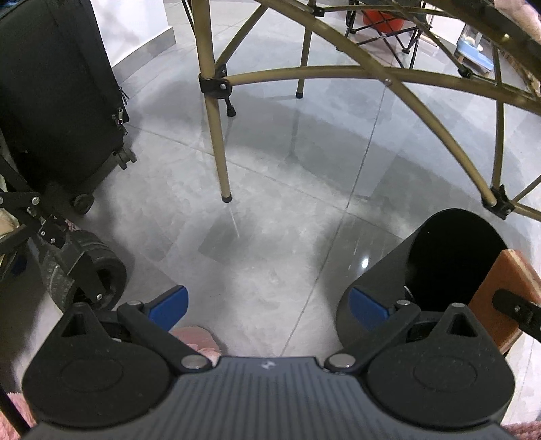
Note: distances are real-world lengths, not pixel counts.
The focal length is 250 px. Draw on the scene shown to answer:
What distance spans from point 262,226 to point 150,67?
2.818 ft

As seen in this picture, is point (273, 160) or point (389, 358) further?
point (273, 160)

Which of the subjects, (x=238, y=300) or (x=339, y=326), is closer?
(x=339, y=326)

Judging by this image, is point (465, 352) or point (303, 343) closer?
point (465, 352)

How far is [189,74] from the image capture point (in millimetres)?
772

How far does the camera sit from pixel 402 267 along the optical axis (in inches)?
8.87

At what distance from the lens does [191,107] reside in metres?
0.688

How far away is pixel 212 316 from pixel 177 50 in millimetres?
1083

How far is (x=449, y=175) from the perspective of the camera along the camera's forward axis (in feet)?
2.016

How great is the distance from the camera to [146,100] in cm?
71.4

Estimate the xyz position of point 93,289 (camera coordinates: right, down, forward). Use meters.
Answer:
(-0.308, 0.110, 0.352)

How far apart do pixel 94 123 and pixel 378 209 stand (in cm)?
67.8

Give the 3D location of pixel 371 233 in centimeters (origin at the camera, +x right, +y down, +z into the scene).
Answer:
(22.5, 1.5, 53.2)

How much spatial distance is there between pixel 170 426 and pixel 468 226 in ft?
1.223

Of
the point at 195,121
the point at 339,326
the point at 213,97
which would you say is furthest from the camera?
the point at 195,121

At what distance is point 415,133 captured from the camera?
2.214 ft

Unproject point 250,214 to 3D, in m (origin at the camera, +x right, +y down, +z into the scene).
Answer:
(-0.043, -0.025, 0.542)

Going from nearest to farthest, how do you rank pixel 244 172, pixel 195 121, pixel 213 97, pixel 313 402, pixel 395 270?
pixel 313 402, pixel 395 270, pixel 213 97, pixel 244 172, pixel 195 121

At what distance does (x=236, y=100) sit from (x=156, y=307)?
73.5 cm

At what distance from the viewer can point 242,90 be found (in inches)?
28.34

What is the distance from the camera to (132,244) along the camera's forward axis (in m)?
0.506

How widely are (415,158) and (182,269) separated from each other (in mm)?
680

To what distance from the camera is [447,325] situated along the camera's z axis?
68 mm
